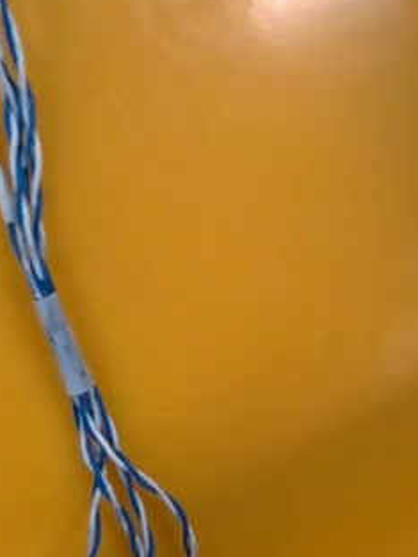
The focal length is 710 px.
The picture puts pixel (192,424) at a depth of 141 millimeters.
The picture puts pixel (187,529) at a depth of 141 millimeters.
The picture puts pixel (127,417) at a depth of 138 millimeters.
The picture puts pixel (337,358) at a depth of 149 millimeters.
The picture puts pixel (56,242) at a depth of 132 millimeters.
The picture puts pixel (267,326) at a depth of 144 millimeters.
